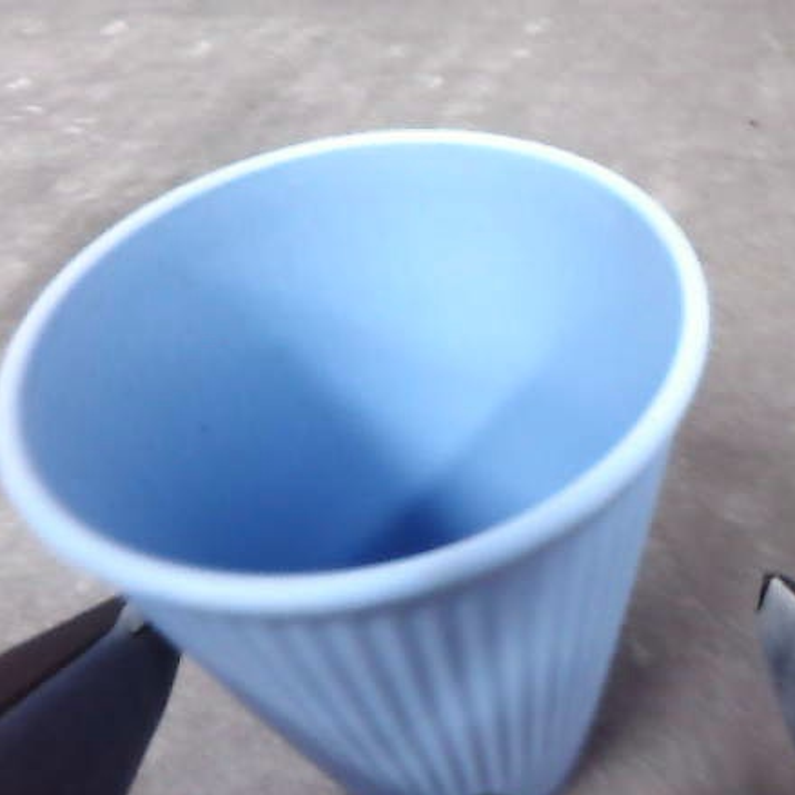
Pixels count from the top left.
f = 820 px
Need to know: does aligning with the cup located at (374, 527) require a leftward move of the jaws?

Yes

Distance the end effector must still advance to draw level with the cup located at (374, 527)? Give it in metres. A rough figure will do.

0.04 metres

